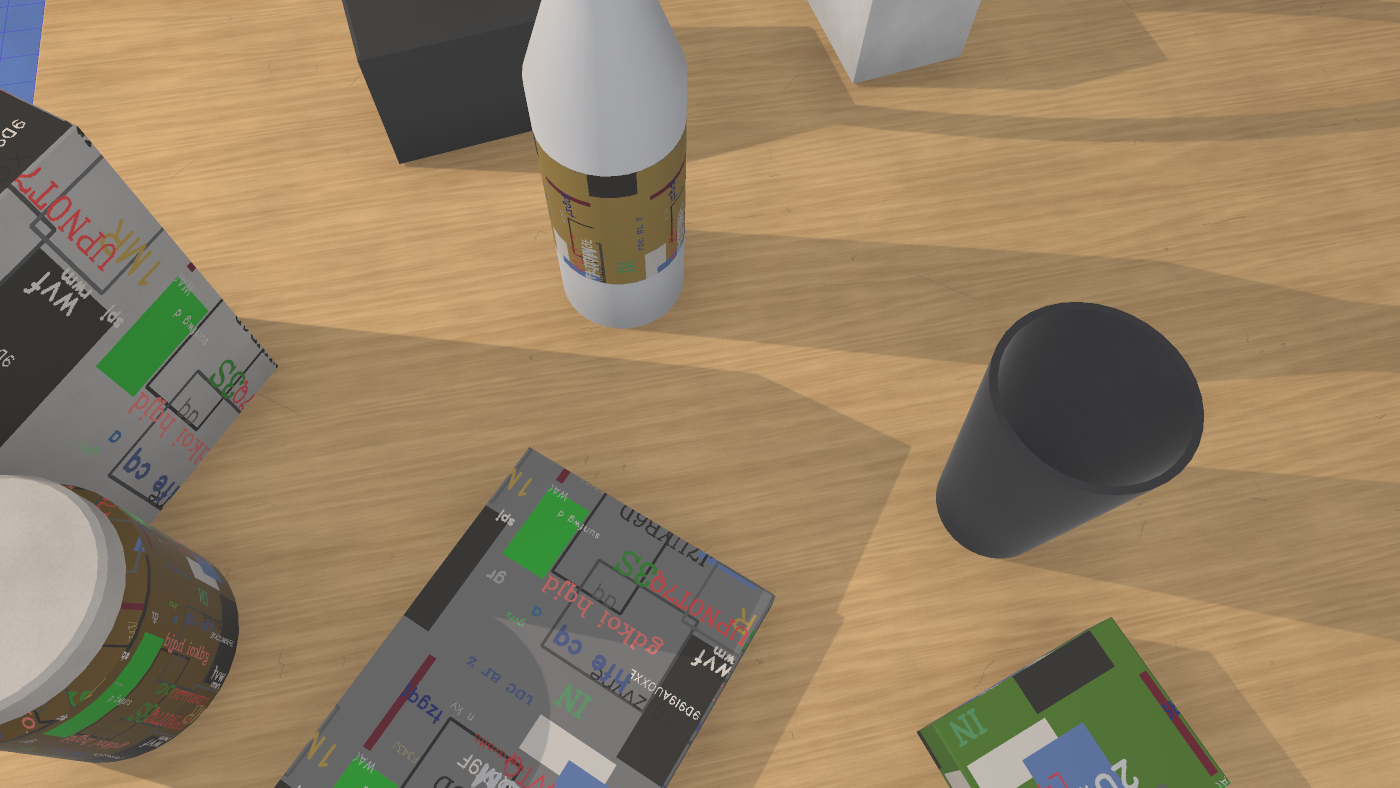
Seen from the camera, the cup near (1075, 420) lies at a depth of 38 centimeters.
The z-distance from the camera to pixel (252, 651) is 38 centimeters.
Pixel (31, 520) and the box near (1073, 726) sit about 37 centimeters from each other.
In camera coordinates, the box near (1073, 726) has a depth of 35 centimeters.
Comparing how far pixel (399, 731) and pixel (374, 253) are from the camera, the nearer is pixel (399, 731).
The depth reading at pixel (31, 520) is 30 centimeters.
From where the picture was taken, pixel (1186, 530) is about 42 centimeters away.
